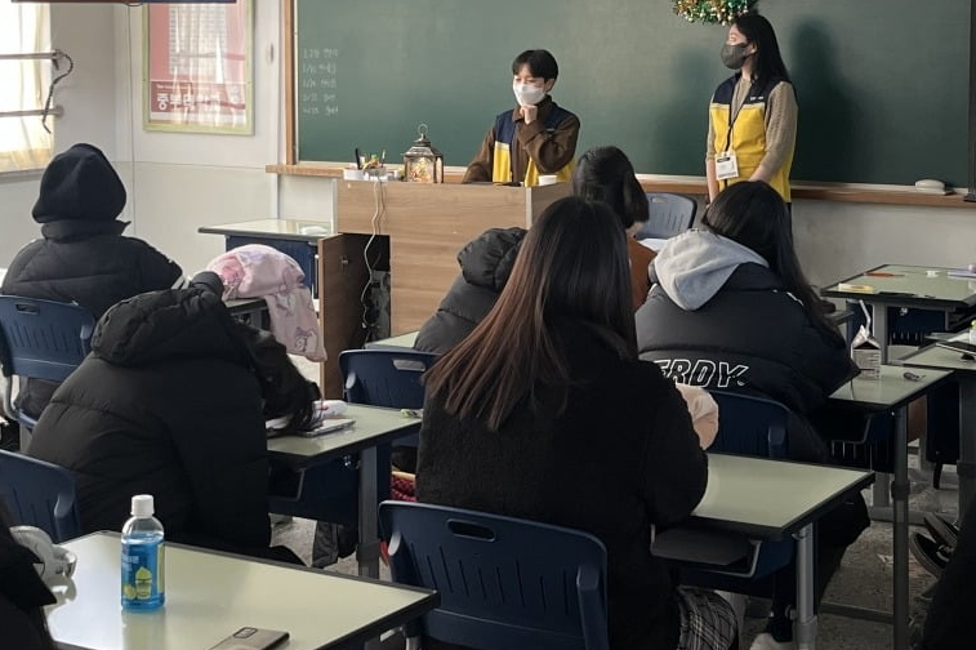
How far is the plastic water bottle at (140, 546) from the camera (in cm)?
250.2
